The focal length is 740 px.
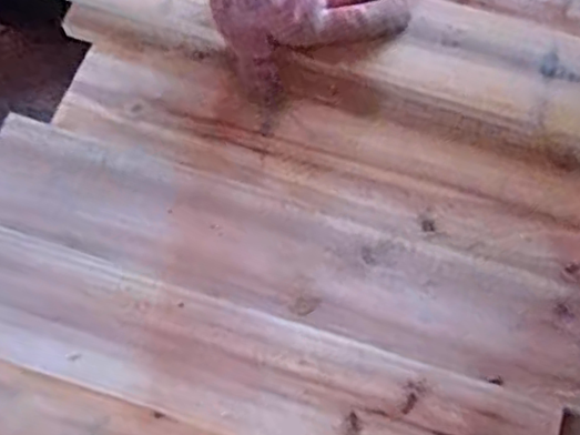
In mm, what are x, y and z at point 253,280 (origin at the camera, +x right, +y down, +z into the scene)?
(-25, 42, 502)

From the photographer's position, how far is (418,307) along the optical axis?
499 millimetres

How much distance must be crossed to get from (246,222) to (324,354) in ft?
0.34

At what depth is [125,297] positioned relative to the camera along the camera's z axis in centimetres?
49.6

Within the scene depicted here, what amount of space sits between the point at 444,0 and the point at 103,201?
0.30 meters

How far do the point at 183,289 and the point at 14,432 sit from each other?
134 millimetres

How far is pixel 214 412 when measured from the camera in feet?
1.55

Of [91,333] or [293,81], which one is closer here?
[91,333]

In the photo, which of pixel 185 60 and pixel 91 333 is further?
pixel 185 60

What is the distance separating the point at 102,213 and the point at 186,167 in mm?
67

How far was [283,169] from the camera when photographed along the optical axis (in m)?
0.53

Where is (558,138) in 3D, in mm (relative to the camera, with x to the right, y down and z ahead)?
(193, -57, 532)

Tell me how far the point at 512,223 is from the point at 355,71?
15.5 centimetres

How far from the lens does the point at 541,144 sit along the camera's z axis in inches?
20.97

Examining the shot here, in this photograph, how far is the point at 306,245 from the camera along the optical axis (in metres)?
0.51

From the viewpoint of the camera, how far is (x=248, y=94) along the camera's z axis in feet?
1.76

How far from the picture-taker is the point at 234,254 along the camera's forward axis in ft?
1.67

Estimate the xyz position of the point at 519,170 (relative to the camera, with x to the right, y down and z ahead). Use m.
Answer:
(0.164, -0.034, 0.528)

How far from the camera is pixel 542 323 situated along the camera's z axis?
0.50 m

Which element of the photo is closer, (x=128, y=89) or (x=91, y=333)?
(x=91, y=333)

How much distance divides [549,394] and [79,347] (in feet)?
0.99
